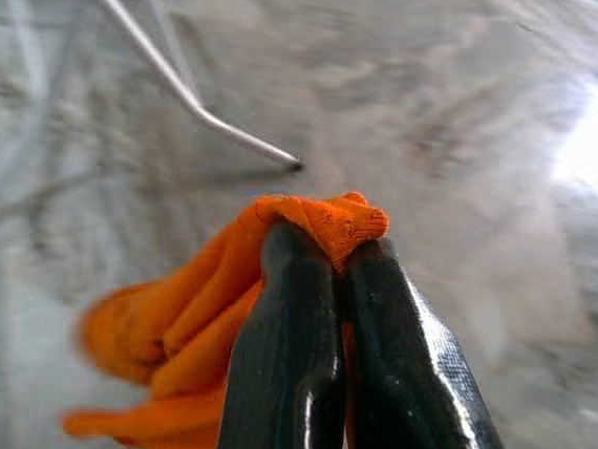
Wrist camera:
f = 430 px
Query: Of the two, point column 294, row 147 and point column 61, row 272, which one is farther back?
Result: point column 294, row 147
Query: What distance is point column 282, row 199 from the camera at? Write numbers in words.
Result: nine centimetres
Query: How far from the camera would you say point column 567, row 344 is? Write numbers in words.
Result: eighty-five centimetres
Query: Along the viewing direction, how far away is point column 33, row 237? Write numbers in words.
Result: seventy centimetres
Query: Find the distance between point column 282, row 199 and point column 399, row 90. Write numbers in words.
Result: ninety-eight centimetres
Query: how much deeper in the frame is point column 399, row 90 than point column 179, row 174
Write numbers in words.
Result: eighteen centimetres
